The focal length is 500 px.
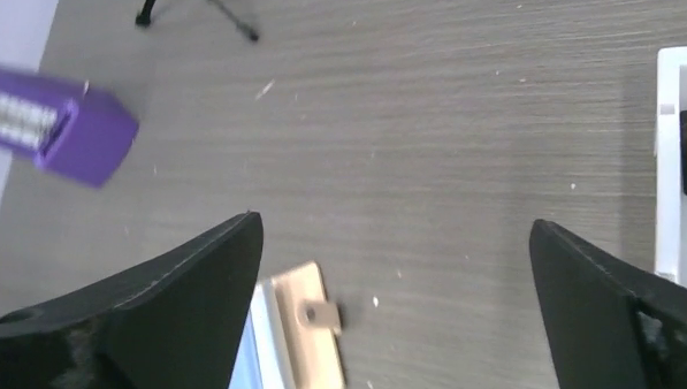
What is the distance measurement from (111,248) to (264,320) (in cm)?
24.1

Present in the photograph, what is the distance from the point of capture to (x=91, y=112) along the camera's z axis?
21.98 inches

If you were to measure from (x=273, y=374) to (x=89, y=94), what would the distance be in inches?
14.94

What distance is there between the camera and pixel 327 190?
44.1 cm

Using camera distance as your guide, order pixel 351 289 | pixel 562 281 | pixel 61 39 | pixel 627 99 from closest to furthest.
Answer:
pixel 562 281 → pixel 627 99 → pixel 351 289 → pixel 61 39

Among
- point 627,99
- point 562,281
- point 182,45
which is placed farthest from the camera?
point 182,45

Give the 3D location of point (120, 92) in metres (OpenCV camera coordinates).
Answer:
(-0.269, -0.124, 0.631)

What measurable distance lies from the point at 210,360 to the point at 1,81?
0.52 meters

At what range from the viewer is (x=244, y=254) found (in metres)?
0.14

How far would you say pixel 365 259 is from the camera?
408mm

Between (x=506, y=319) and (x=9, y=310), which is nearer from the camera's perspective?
(x=506, y=319)

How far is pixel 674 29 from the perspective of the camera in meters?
0.31

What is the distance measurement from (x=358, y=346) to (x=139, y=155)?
1.135 ft

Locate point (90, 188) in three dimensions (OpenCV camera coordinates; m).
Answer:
(-0.296, -0.008, 0.622)

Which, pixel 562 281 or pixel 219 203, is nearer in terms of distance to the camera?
pixel 562 281

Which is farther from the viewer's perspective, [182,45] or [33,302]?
[33,302]

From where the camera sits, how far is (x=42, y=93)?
0.54 meters

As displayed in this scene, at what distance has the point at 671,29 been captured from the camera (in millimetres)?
314

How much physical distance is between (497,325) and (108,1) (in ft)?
2.12

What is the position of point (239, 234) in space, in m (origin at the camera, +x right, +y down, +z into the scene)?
(-0.027, 0.010, 0.137)

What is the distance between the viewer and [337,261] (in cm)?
42.1

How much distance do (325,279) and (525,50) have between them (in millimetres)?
246

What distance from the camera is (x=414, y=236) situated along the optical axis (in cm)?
38.9
